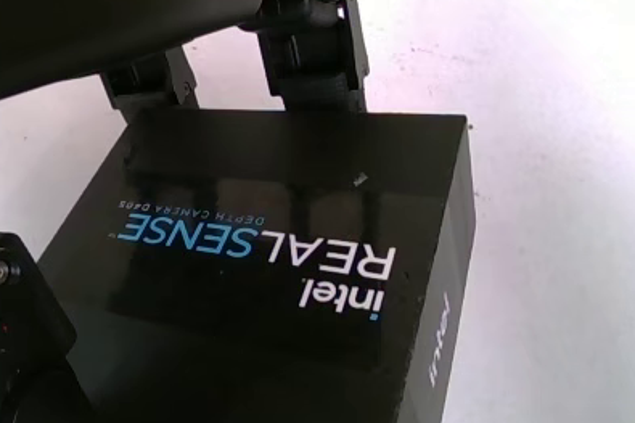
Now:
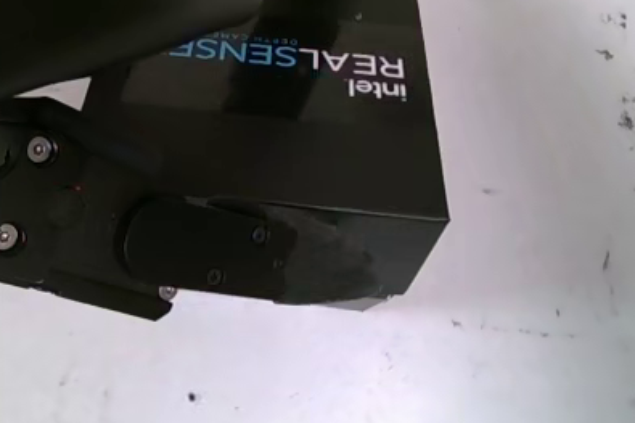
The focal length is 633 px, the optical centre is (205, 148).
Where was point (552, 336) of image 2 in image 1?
out of view
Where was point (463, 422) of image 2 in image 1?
out of view
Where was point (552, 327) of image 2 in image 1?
out of view
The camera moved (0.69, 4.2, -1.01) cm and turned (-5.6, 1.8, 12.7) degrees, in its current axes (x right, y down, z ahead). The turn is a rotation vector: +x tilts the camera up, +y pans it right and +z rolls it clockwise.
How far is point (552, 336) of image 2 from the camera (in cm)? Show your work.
In image 1: out of view, so can't triangulate
Depth: about 21.2 cm
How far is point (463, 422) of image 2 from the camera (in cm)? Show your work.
In image 1: out of view, so can't triangulate
Depth: about 20.4 cm
